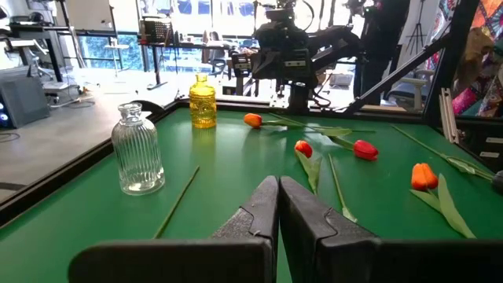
After rotating the image 180 degrees, does the stem seen at (x=159, y=232) appear to the left of the leaf seen at (x=454, y=219)? Return JSON.
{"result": "no"}
To centre the leaf seen at (x=454, y=219) in the frame, would a right or left pan of the camera help? Return JSON.
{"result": "right"}
